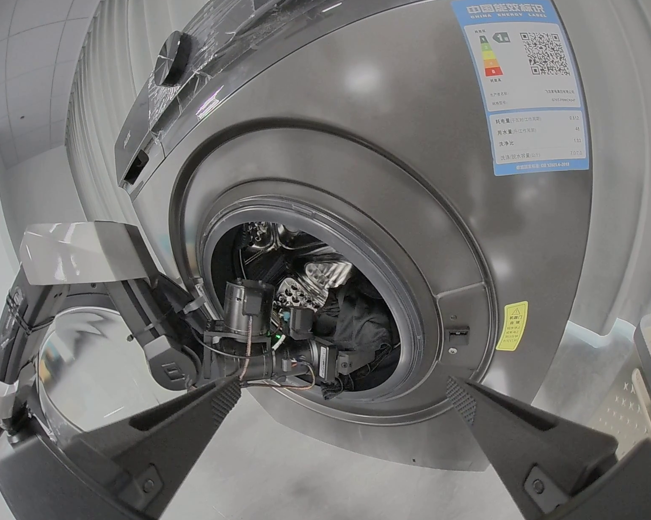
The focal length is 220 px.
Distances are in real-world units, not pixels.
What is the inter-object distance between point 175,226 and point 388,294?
0.998 ft

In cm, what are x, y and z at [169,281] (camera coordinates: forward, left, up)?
(32.5, 26.2, -3.4)

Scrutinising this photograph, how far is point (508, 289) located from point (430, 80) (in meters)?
0.15

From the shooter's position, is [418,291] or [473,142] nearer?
[473,142]

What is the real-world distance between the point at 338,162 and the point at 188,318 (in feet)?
1.14

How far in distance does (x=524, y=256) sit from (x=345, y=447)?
0.60 metres

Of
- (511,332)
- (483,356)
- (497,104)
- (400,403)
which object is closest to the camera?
(497,104)

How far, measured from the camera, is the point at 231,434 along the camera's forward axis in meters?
0.58

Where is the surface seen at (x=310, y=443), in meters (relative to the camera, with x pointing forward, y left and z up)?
(0.505, 0.048, -0.518)

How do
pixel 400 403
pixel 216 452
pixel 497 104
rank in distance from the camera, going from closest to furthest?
pixel 497 104
pixel 400 403
pixel 216 452

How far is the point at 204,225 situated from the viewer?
262mm

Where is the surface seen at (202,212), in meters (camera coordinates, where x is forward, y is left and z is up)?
(0.249, 0.150, 0.058)

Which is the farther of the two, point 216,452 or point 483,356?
point 216,452

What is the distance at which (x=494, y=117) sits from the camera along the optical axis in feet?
0.30

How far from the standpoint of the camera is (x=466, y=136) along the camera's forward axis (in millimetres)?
103

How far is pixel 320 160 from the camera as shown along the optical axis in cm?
15.6

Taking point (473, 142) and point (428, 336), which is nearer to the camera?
point (473, 142)

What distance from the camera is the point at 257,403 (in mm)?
694

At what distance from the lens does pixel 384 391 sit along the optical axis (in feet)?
0.86

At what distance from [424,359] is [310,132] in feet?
0.76

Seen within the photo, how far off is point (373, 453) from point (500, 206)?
0.58 m

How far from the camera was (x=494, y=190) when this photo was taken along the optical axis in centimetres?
10.9

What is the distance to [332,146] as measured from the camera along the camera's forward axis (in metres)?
0.14
